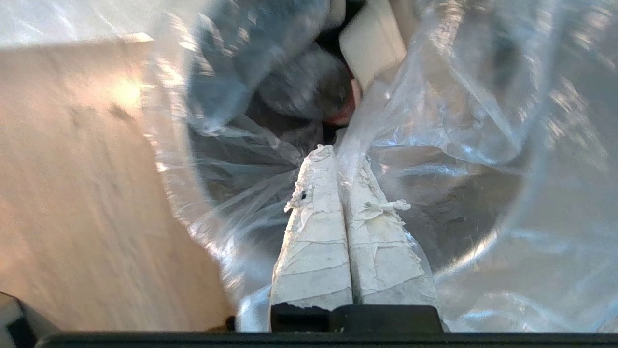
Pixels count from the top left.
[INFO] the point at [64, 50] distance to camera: 63.2 cm
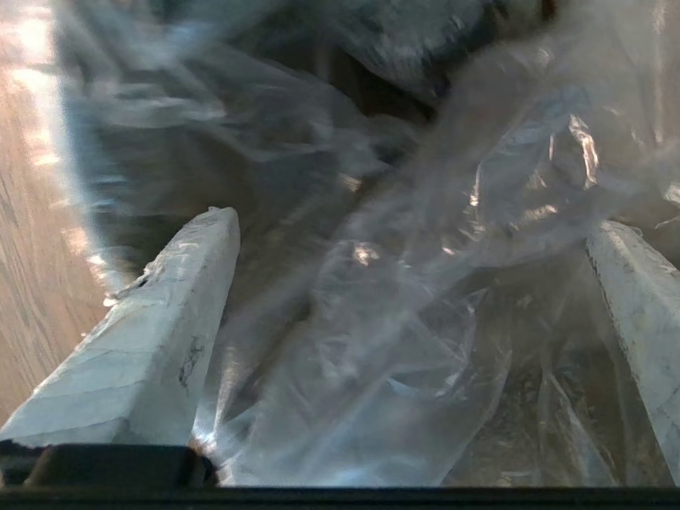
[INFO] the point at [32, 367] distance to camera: 78.3 cm
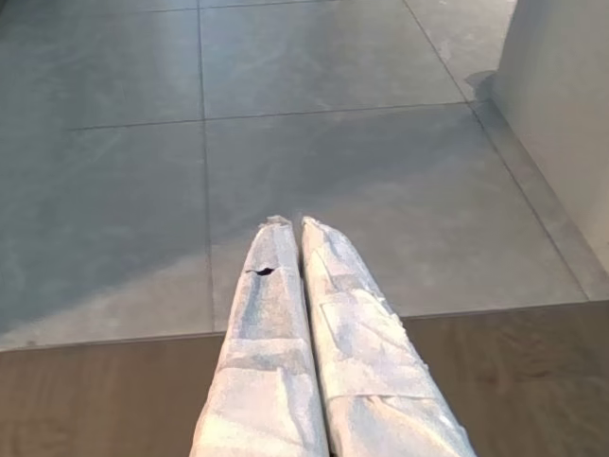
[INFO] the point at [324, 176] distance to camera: 125.7 cm
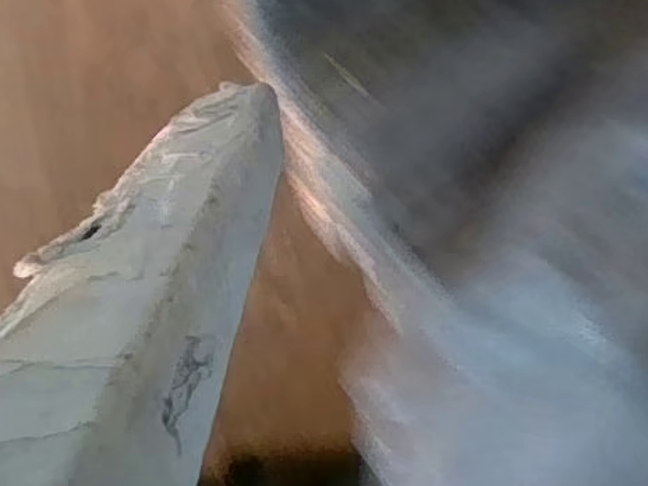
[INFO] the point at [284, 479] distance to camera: 58.2 cm
